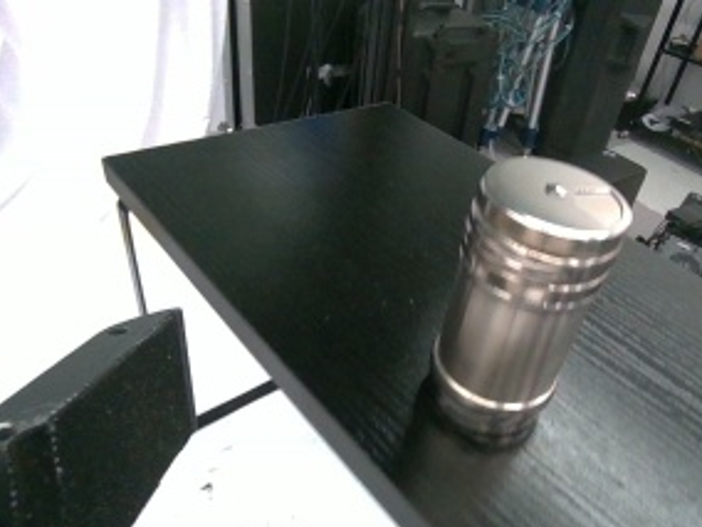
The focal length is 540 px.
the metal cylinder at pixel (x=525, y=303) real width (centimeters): 3.6
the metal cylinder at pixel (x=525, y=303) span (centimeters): 9.0
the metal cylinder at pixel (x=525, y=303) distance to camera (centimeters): 13.9
